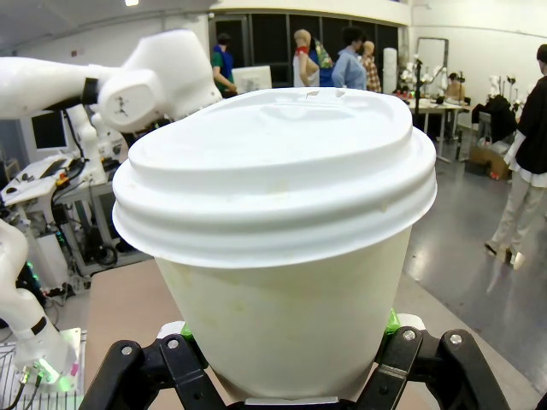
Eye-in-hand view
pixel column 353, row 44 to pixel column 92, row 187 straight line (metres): 2.5
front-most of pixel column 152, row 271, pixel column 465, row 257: pixel column 152, row 271
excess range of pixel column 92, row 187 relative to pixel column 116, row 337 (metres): 1.2
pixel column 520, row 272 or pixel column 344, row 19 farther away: pixel column 344, row 19
